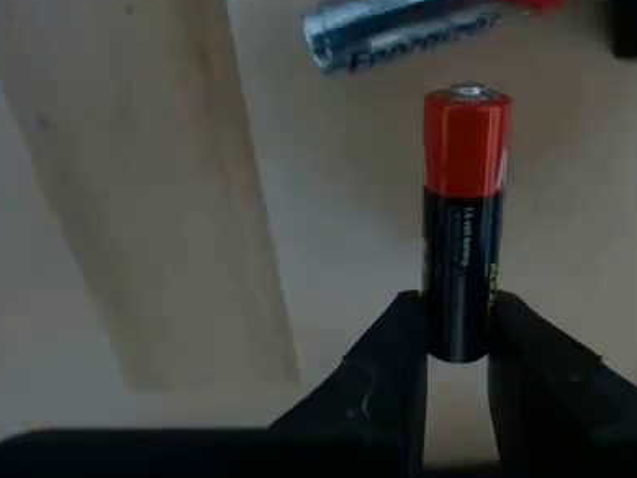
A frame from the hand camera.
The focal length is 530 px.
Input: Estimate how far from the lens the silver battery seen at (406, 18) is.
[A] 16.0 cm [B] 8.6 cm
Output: B
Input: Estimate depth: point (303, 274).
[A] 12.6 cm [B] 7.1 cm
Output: A
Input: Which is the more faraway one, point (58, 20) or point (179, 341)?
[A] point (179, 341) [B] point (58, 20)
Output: A
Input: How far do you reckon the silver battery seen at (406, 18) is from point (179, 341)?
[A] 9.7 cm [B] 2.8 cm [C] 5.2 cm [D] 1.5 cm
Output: A
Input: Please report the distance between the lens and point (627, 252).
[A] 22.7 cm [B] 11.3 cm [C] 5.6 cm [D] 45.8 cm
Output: B
